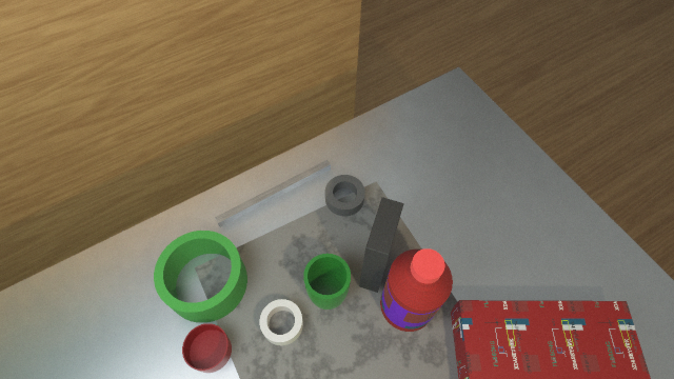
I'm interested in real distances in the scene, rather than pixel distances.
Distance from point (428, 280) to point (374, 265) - 7 centimeters
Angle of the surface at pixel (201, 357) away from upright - 90°
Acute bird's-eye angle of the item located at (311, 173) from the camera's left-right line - 32°
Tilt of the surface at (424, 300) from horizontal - 55°
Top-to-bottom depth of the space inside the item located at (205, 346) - 2 centimeters
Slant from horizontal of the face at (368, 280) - 90°
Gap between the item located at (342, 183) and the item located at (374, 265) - 5 centimeters
